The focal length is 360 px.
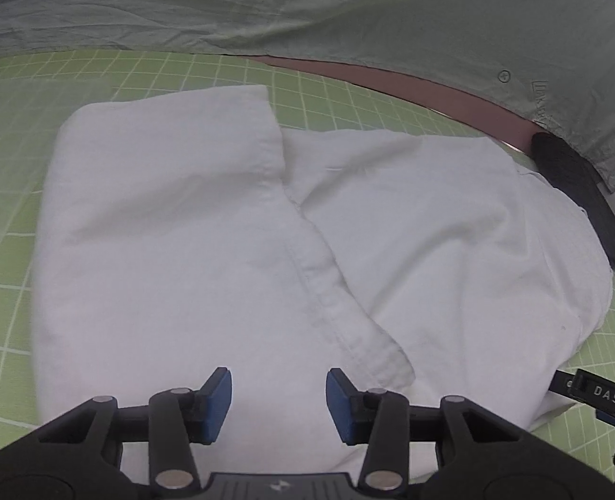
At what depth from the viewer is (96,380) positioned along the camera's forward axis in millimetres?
148

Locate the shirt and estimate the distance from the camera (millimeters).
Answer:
(194, 242), 216 millimeters

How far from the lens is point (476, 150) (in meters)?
0.38

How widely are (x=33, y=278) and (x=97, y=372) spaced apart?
77mm

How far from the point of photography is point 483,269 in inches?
11.45

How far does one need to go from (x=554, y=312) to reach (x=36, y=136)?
549 mm

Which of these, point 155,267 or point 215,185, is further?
point 215,185

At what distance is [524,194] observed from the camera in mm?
384

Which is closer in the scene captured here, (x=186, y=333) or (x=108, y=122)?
(x=186, y=333)

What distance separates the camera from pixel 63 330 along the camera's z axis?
0.508 ft

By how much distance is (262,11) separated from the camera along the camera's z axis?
42.5 cm

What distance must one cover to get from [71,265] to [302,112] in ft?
1.03

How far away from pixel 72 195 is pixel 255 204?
12.6 cm

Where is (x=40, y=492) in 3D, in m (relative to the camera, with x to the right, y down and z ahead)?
(-0.048, 0.043, 0.039)

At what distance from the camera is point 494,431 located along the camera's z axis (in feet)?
0.24

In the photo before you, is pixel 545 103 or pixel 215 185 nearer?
pixel 215 185

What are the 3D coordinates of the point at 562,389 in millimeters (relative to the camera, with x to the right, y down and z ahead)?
(209, 101, 214)

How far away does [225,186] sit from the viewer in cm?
23.8
